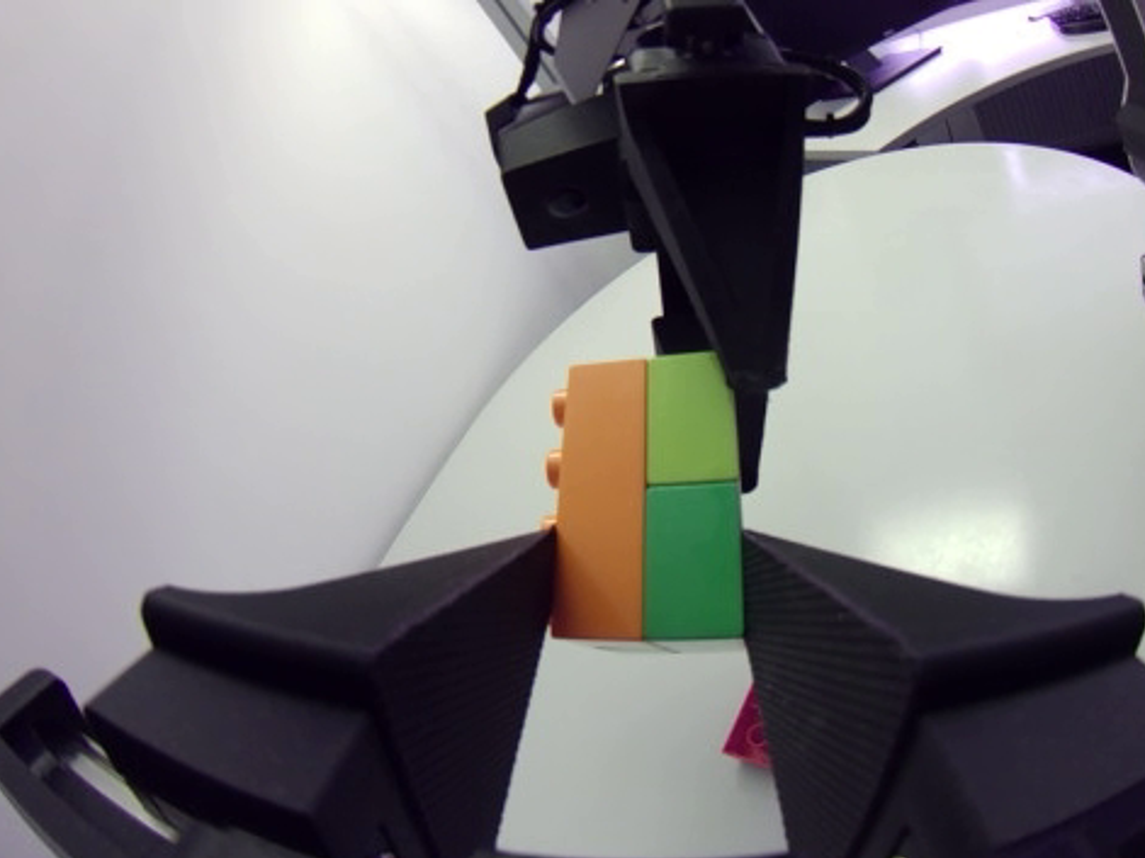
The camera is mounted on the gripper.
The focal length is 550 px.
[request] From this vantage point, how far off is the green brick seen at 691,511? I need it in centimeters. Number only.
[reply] 10.4
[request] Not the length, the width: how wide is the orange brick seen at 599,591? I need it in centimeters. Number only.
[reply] 1.7
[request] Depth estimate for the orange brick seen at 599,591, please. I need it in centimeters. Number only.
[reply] 9.9
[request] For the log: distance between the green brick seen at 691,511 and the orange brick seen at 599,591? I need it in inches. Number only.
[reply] 0.9
